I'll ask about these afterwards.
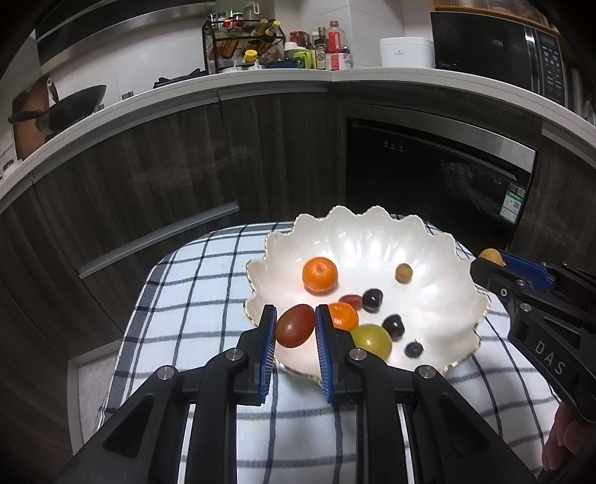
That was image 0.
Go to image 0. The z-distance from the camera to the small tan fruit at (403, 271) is 0.292 m.
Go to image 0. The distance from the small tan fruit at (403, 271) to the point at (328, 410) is 0.205 m.
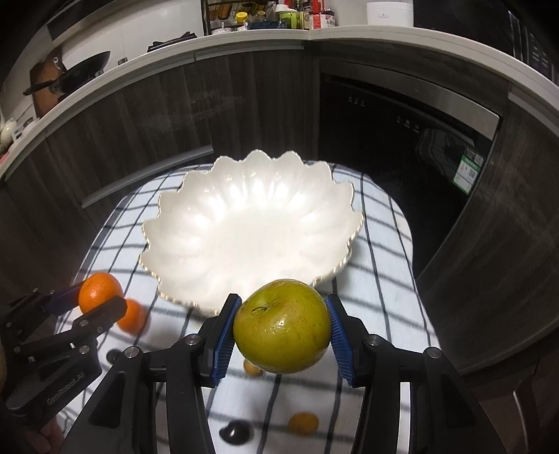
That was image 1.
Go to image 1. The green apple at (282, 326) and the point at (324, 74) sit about 0.768 m from each other.
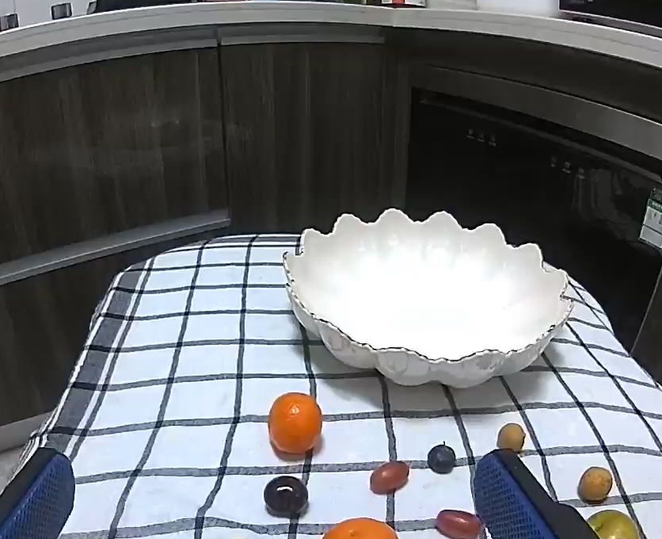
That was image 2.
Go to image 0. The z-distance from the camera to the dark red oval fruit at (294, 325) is 0.112 m.
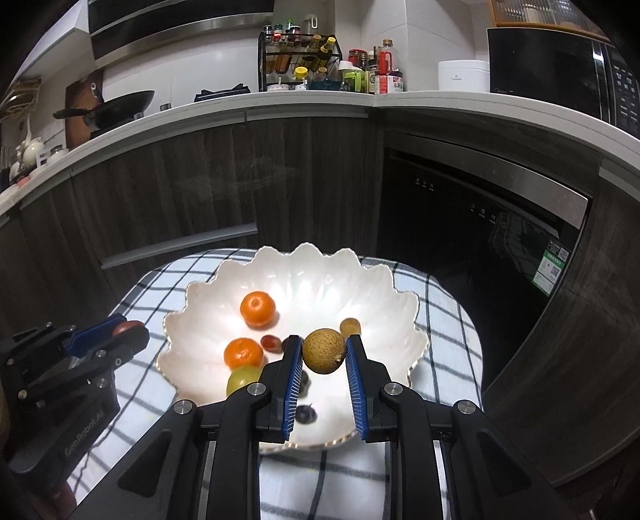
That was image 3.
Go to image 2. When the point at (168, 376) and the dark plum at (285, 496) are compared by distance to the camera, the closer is the dark plum at (285, 496).
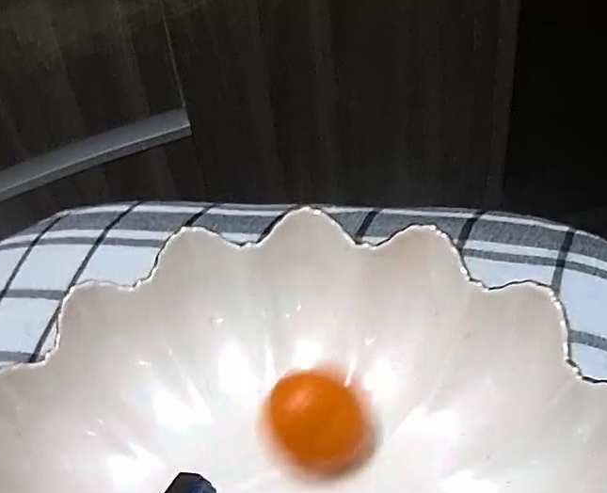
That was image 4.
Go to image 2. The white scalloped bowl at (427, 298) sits 0.537 m from the camera.
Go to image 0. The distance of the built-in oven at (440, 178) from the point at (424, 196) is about 0.078 m.
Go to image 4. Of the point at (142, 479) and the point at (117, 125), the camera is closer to the point at (142, 479).
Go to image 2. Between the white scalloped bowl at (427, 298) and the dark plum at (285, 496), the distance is 0.307 m.
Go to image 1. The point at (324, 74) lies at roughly 0.552 m from the camera.
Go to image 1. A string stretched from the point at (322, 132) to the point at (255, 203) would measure 0.544 m.
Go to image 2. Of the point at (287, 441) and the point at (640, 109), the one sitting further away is the point at (640, 109).
